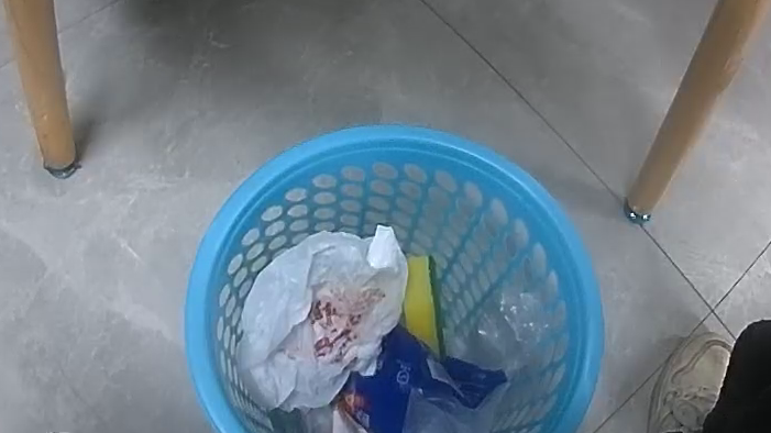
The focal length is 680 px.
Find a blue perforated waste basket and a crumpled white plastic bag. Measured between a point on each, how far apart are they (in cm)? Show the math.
Blue perforated waste basket: at (529, 234), depth ≈ 47.5 cm
Crumpled white plastic bag: at (315, 318), depth ≈ 49.2 cm
Gap in the image plane ≈ 16.6 cm
Depth gap = 49.2 - 47.5 = 1.7 cm
Straight-line distance = sqrt(gap in the image plane^2 + depth gap^2) = sqrt(16.6^2 + 1.7^2) = 16.7 cm
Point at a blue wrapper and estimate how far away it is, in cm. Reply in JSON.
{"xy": [419, 389], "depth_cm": 44.1}
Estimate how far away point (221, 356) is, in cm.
42.4
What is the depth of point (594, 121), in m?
0.804
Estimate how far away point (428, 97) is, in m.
0.789
